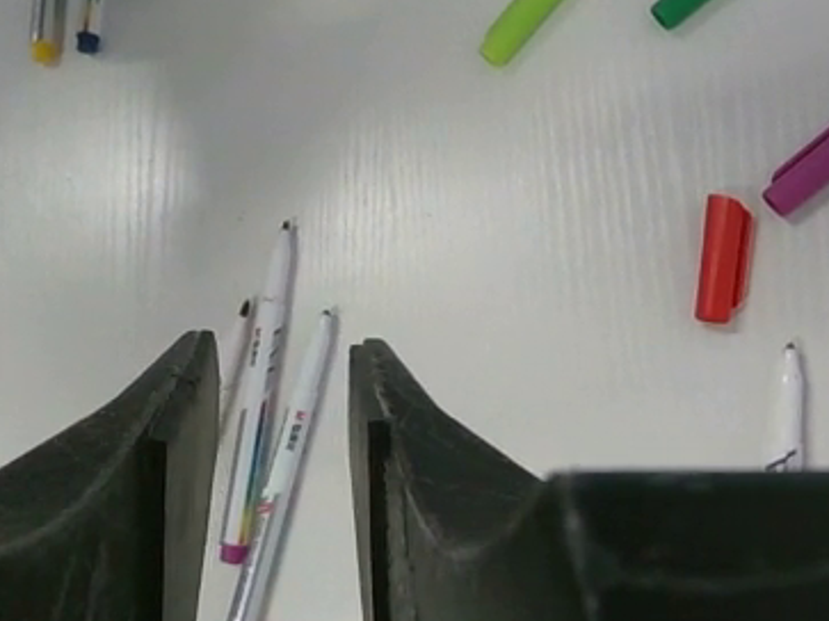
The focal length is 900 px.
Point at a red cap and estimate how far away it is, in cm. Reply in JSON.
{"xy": [725, 220], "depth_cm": 29.3}
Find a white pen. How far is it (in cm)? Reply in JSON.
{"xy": [272, 505], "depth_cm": 33.4}
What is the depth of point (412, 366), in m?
0.331
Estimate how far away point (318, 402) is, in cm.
34.1
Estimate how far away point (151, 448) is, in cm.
10.0
